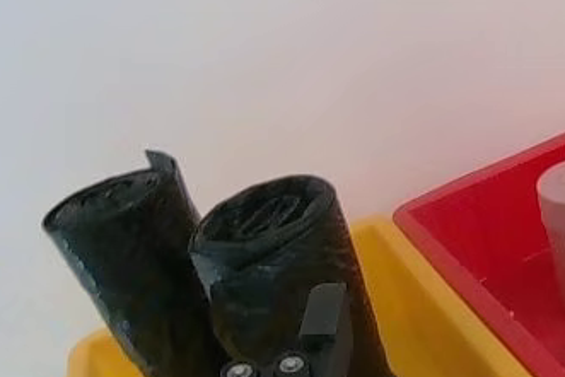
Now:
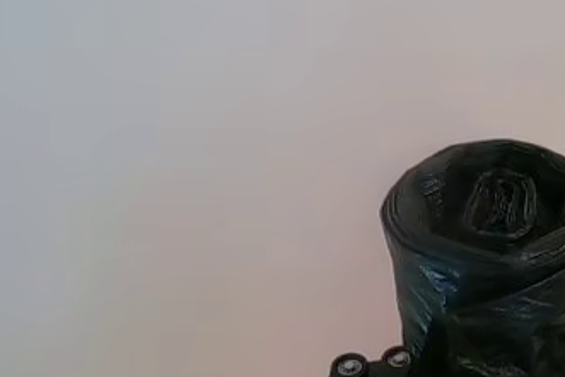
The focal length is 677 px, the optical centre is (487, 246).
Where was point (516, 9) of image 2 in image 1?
out of view
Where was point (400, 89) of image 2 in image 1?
out of view
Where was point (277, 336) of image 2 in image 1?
[343, 109]
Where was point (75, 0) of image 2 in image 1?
out of view
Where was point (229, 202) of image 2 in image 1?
out of view
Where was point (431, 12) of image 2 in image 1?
out of view
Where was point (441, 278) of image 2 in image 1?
on the gripper
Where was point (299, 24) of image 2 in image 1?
out of view
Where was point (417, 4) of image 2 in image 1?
out of view
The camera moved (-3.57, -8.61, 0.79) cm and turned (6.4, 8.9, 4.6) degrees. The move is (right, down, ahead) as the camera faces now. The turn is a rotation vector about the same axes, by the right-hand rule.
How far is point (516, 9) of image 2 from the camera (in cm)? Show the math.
Match in image 1: out of view, so can't triangulate
Depth by eye ≈ 45.2 cm
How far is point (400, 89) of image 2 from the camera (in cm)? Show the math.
Match in image 1: out of view, so can't triangulate
Depth by eye ≈ 41.9 cm
